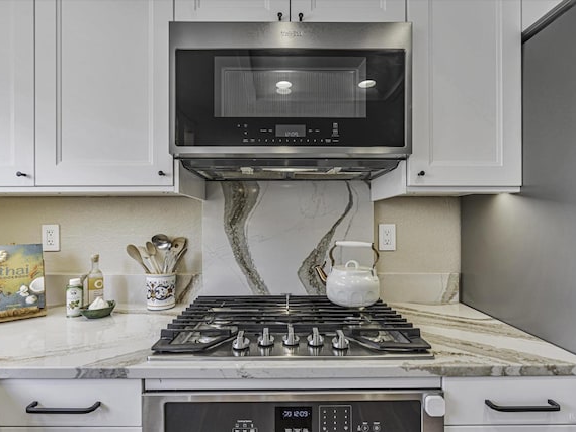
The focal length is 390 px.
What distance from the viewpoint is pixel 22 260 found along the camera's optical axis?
1.45 meters

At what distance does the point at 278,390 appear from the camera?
1.00 m

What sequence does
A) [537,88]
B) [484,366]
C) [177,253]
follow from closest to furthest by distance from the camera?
[484,366] < [537,88] < [177,253]

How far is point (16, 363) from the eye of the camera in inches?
39.0

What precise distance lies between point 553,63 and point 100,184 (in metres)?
1.49

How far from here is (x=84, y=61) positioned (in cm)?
130

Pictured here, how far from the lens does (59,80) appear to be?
1305 mm

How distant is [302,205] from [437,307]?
72cm

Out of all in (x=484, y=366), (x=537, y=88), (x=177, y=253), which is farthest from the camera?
(x=177, y=253)

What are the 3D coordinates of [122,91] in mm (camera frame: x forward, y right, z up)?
(1305, -562, 424)

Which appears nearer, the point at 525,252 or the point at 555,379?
the point at 555,379

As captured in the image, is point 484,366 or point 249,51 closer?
point 484,366

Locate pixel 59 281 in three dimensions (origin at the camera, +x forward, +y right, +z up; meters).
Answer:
(1.68, -1.00, -0.29)

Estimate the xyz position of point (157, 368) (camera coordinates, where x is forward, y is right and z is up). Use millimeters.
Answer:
(977, -332, -389)

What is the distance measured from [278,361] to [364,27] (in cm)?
107

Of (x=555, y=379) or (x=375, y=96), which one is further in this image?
(x=375, y=96)

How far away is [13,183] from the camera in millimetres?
1311

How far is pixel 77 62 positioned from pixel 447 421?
1582 millimetres

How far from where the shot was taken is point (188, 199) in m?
1.71

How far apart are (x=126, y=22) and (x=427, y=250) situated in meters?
1.49

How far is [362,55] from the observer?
1268 millimetres

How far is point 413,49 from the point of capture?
1325mm

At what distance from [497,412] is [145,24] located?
159 cm
